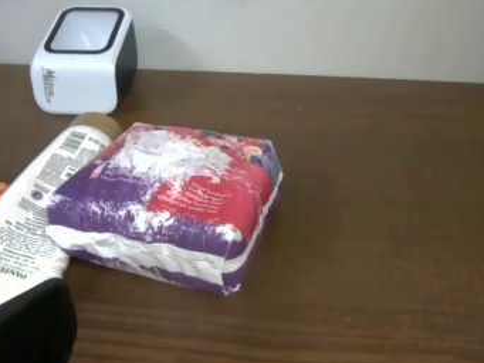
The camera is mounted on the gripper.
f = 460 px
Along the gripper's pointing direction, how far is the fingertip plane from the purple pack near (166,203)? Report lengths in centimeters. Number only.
16.8
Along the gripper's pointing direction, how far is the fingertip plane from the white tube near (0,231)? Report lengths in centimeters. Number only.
16.4
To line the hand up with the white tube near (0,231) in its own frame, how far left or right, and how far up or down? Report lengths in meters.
left by 0.191 / down by 0.103
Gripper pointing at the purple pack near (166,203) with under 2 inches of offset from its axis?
nope
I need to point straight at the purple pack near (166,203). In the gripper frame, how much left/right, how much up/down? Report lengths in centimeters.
left by 8.4 / down by 8.3
